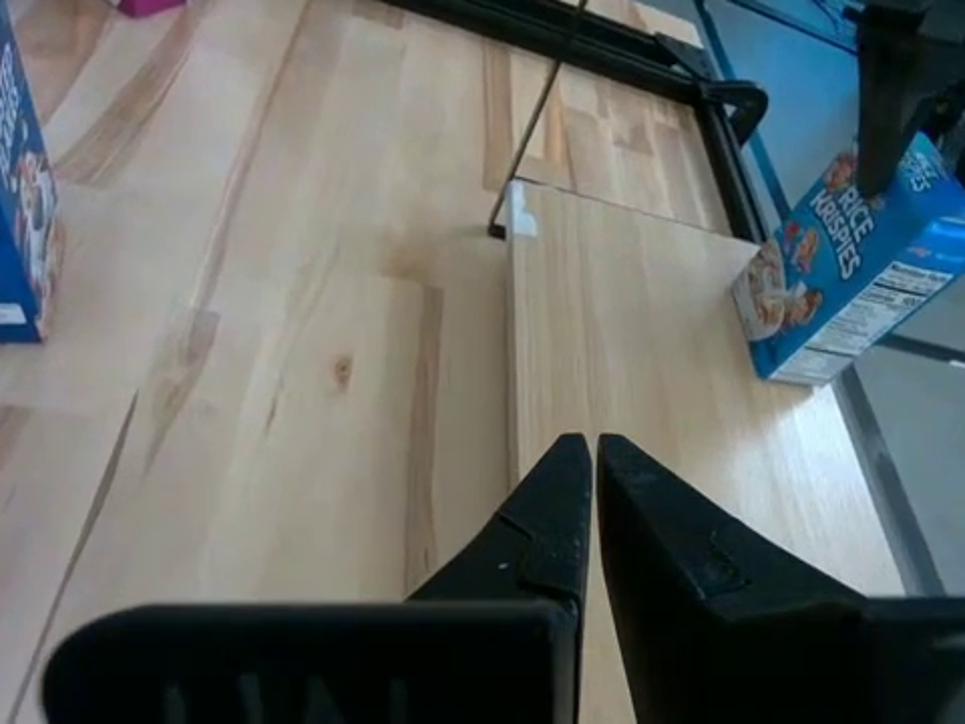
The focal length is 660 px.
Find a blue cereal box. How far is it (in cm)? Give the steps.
Location: (861, 254)
Edges: (747, 337), (948, 175)
Size in pixels = √((948 - 747)² + (337 - 175)²) = 258 px
Actual size ≈ 12.6 cm
Depth = focal length × actual size / size in pixels = 660 × 12.6 / 258 = 32.2 cm
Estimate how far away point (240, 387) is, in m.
0.297
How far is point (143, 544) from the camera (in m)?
0.247
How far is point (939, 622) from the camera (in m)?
0.035
